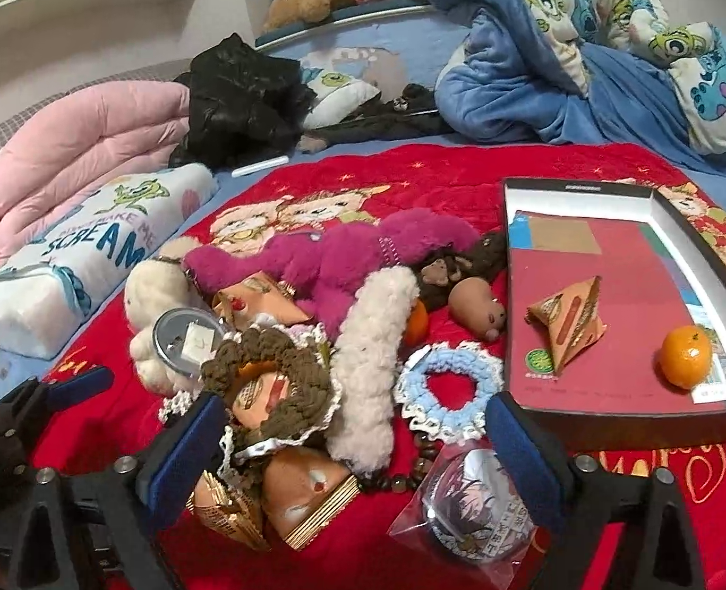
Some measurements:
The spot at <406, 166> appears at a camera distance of 23 inches.
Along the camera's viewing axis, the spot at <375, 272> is 8 inches out.
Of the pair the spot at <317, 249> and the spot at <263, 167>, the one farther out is the spot at <263, 167>.
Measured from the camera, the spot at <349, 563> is 4 inches away.
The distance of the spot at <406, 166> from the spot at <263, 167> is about 18 inches.
